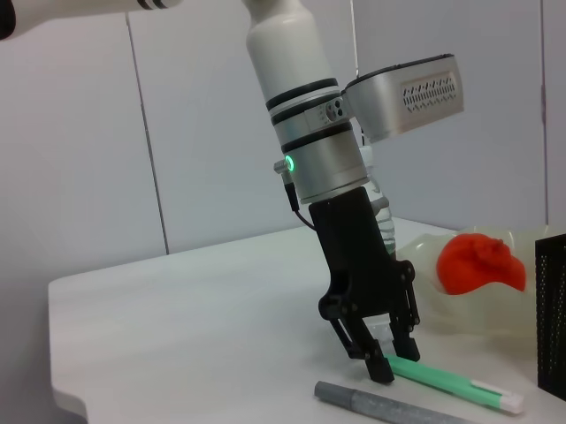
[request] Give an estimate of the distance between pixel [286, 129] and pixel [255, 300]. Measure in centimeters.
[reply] Best guess: 29.4 centimeters.
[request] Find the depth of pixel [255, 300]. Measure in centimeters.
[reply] About 63.8 centimeters from the camera.
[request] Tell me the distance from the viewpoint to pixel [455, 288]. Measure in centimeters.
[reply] Close to 54.3 centimeters.
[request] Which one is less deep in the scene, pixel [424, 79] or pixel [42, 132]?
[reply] Pixel [424, 79] is the nearer one.
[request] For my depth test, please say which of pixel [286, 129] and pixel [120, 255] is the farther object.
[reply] Pixel [120, 255].
